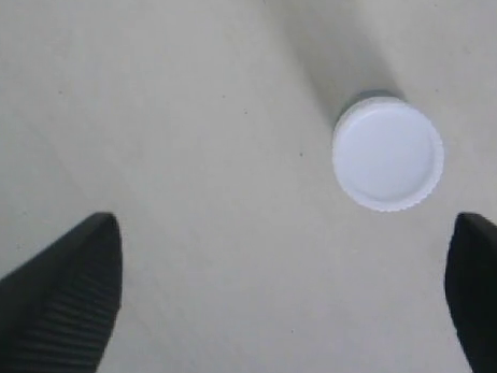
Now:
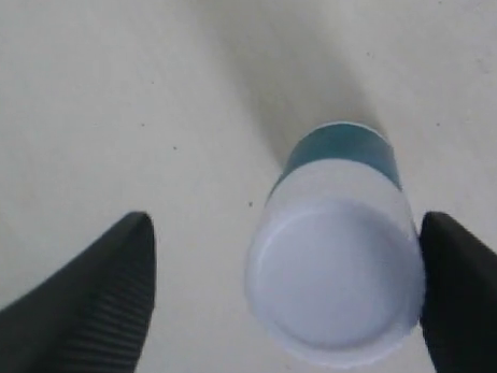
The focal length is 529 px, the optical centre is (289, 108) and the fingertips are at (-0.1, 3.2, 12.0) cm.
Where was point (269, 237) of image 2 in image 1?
[347, 129]
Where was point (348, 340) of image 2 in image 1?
[397, 192]
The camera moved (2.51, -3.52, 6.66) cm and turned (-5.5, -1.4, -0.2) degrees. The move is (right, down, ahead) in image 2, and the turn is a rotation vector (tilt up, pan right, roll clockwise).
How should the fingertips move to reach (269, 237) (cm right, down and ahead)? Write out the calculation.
In image 1: (347, 129)
Lens distortion: small
With the camera's turn undone = (347, 129) rotated by (5.5, 1.4, 0.2) degrees = (360, 78)
Parallax in y = 78 - 237 = -159 px
Pixels from centre = 78 - 108 = -30 px
Depth = (focal length × move down - pixels from centre × move ahead) / parallax = (529 × (-3.52) - (-30) × 6.66) / (-159) = (-1862.08 - (-199.8)) / (-159) = -1662.28 / (-159) = 10.5 cm
Right of the camera = (x - centre x) × depth / focal length = (269 - 289) × 10.5 / 529 = -0.4 cm
Down from the camera = (y - centre y) × depth / focal length = (237 - 108) × 10.5 / 529 = 2.6 cm
Offset = (right, down, depth) - fingertips = (-0.4, 2.6, 10.5) - (-0.1, 3.2, 12.0) = (-0.3, -0.6, -1.5) cm
Would the fingertips close on that exact spot? maybe
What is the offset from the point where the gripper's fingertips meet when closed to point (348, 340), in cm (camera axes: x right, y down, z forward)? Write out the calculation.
In image 1: (397, 192)
Lens distortion: small
With the camera's turn undone = (397, 192) rotated by (5.5, 1.4, 0.2) degrees = (409, 141)
Parallax in y = 141 - 340 = -199 px
Pixels from centre = 141 - 108 = 33 px
Depth = (focal length × move down - pixels from centre × move ahead) / parallax = (529 × (-3.52) - 33 × 6.66) / (-199) = (-1862.08 - 219.78) / (-199) = -2081.86 / (-199) = 10.5 cm
Right of the camera = (x - centre x) × depth / focal length = (348 - 289) × 10.5 / 529 = 1.2 cm
Down from the camera = (y - centre y) × depth / focal length = (340 - 108) × 10.5 / 529 = 4.6 cm
Offset = (right, down, depth) - fingertips = (1.2, 4.6, 10.5) - (-0.1, 3.2, 12.0) = (1.3, 1.4, -1.5) cm
Would the fingertips close on that exact spot? yes
